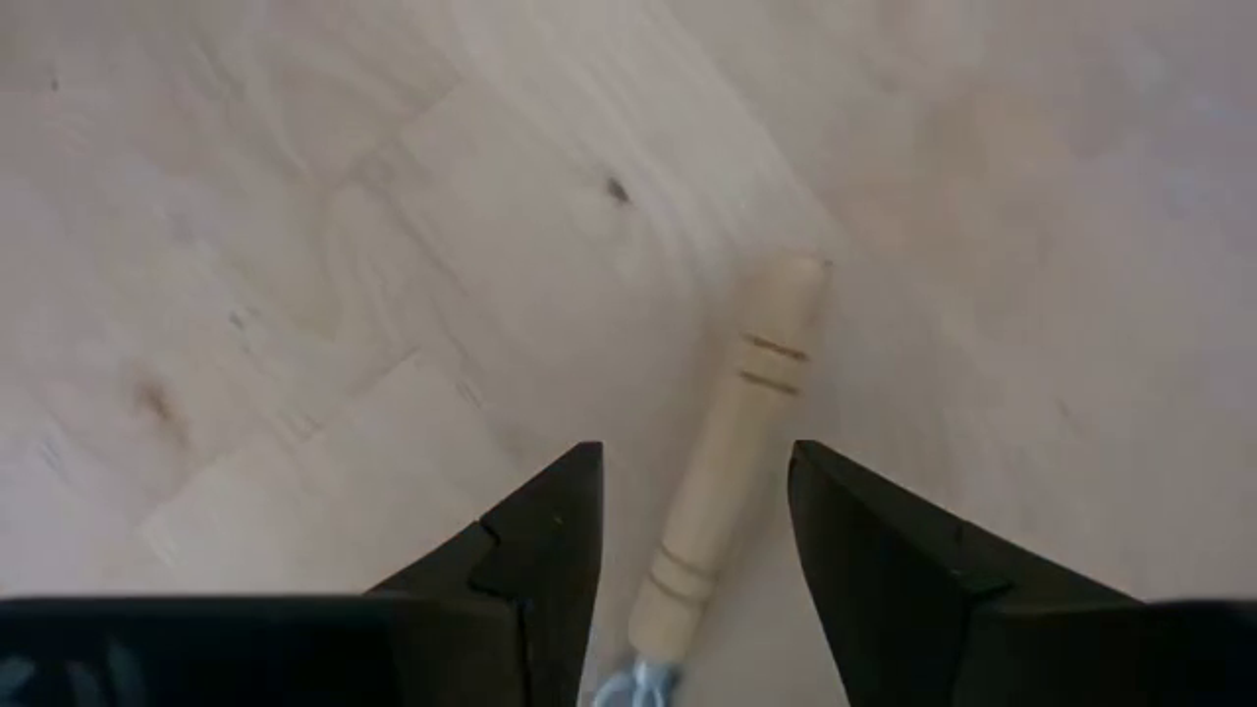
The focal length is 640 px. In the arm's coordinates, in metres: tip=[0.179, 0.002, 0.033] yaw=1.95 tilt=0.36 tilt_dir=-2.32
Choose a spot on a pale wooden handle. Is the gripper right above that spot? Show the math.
Pale wooden handle: pixel (766, 362)
Where the gripper would land: (701, 429)
Offset right in the image ≈ 0.014 m
Offset up in the image ≈ 0.016 m
Image right, in the arm's axes = (cos(yaw), sin(yaw)) = (cos(1.95), sin(1.95)) = (-0.370, 0.929)
Image up, in the arm's axes = (-sin(yaw), cos(yaw)) = (-0.929, -0.370)
Move = offset right · image right + offset up · image up = 0.014 · (-0.370, 0.929) + 0.016 · (-0.929, -0.370) = (-0.020, 0.007) m
New position = tip + move = (0.179, 0.002) + (-0.020, 0.007) = (0.159, 0.009) m
Length of the move = √((-0.020)² + 0.007²) = 0.021 m
Lined up (within 0.02 m)? 0.021 ≥ 0.02, so no
